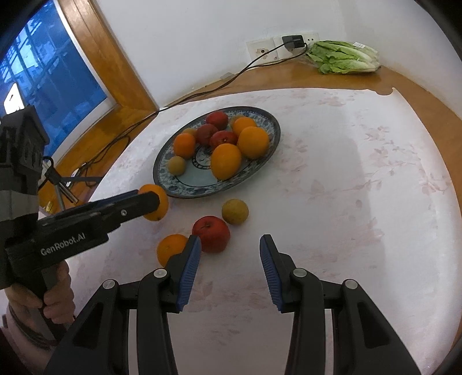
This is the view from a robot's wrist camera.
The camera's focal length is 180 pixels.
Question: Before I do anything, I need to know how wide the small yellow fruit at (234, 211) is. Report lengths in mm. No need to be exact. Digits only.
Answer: 23

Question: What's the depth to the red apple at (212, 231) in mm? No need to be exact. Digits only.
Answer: 134

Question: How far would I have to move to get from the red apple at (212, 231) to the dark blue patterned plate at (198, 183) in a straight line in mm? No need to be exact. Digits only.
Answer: 85

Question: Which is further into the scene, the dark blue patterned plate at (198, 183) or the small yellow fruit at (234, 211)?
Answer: dark blue patterned plate

